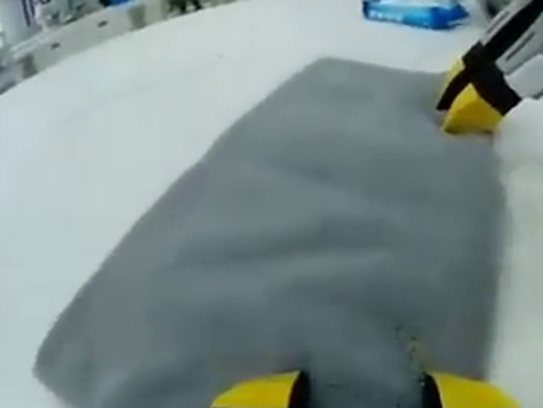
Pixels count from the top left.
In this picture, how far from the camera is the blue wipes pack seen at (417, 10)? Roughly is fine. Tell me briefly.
Roughly 49 centimeters.
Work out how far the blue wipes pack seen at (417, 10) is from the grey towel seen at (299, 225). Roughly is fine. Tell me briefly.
Around 50 centimeters, point to point.
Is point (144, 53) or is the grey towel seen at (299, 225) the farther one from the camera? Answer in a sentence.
It would be point (144, 53).
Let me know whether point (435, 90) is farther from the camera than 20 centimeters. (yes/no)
yes
